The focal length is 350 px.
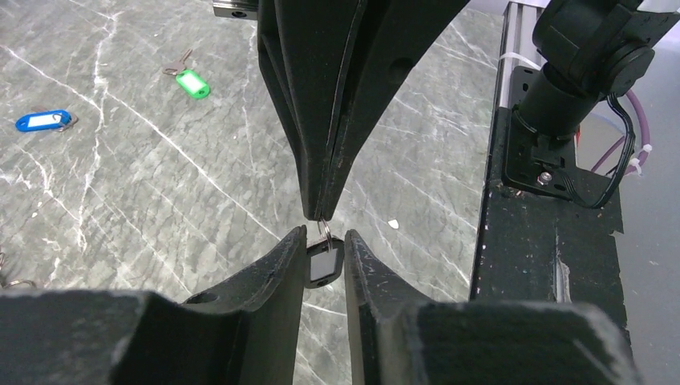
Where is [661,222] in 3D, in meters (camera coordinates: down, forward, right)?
(0.026, 0.323, 0.304)

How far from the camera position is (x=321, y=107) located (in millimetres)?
111

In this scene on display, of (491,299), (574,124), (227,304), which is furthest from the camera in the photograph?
(574,124)

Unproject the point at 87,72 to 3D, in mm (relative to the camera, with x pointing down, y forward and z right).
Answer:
(-141, 395, -291)

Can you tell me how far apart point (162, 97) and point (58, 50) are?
0.162 metres

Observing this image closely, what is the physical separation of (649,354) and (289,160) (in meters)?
0.328

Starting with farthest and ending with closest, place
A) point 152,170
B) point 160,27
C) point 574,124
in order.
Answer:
point 160,27 → point 574,124 → point 152,170

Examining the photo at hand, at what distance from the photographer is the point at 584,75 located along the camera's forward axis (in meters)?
0.282

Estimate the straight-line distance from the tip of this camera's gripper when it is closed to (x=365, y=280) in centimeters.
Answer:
6.2

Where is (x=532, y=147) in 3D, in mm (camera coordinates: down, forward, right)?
(-49, 355, 199)

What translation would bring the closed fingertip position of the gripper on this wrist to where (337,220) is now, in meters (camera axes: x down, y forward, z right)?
(0.005, 0.156, 0.005)

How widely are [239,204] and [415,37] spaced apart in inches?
9.64

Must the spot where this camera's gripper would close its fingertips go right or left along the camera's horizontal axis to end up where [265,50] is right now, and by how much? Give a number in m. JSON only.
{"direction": "left", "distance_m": 0.025}

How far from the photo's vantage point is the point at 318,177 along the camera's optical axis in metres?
0.137

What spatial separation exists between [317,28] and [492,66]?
0.440 metres

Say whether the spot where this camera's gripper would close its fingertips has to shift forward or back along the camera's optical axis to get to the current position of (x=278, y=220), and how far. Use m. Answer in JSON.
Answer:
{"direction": "forward", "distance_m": 0.152}

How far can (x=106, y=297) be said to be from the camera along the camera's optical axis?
34 millimetres

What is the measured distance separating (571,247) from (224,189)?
31.1 centimetres

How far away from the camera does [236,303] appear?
0.071m

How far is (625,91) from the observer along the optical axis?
0.295 meters

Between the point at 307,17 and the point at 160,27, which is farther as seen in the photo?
the point at 160,27

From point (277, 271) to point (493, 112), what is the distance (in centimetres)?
38.9

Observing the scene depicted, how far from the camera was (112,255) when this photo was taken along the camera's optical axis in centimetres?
27.3

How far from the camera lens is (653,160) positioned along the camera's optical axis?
1.209 feet

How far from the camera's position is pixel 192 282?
0.265 meters

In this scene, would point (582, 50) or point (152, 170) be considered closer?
point (582, 50)

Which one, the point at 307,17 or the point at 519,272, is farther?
the point at 519,272
